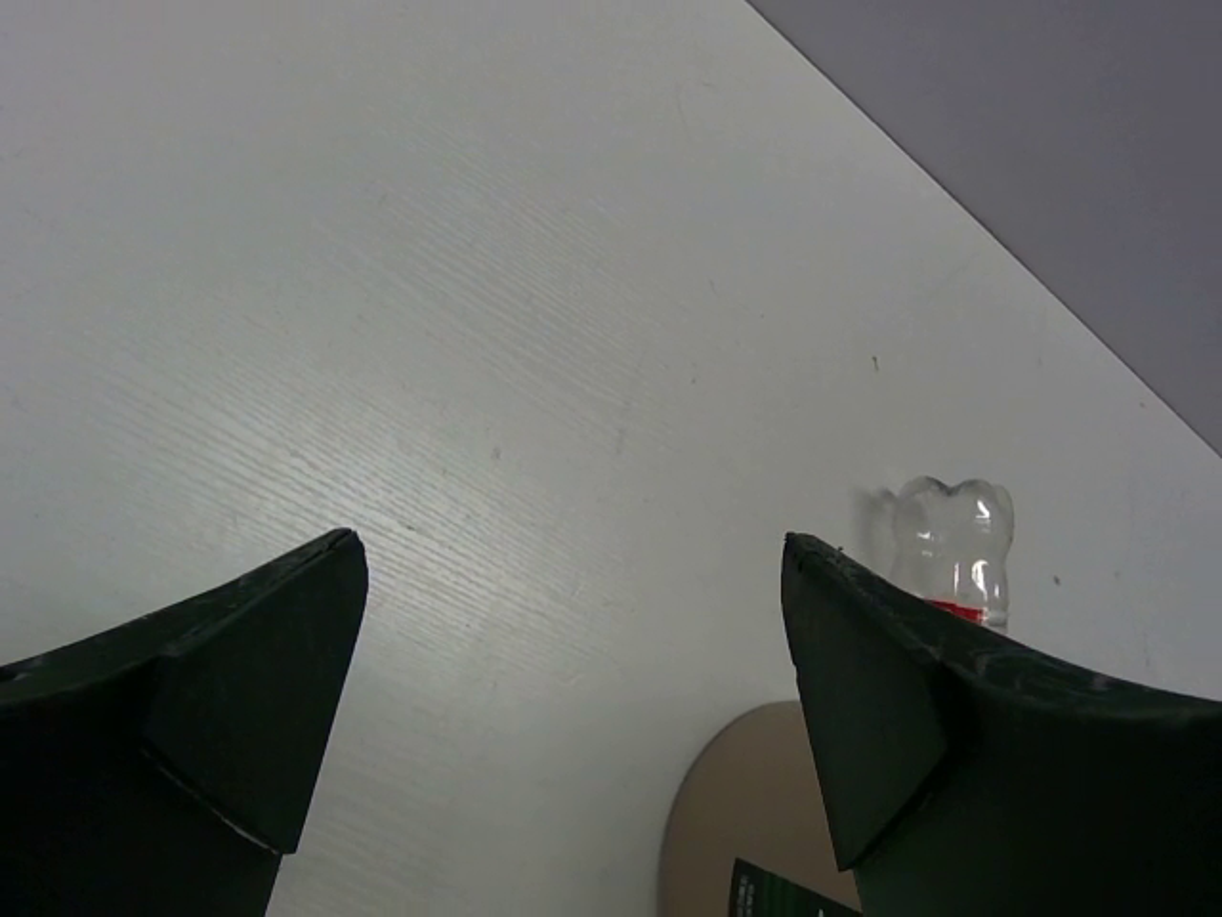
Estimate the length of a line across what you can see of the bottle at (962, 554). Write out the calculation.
Real size ≈ 6.3 cm
Edge pixels: (895, 550), (1006, 557)
Size in the image = √((1006 − 895)² + (557 − 550)²) = 111 px
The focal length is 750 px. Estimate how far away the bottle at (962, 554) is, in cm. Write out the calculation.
Distance = focal length × real size ÷ size in the image = 750 × 6.3 ÷ 111 = 42.6 cm
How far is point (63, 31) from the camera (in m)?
0.291
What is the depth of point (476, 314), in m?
0.348
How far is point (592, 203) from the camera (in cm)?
39.1
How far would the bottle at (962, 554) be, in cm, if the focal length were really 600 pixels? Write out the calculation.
Distance = focal length × real size ÷ size in the image = 600 × 6.3 ÷ 111 = 34.1 cm
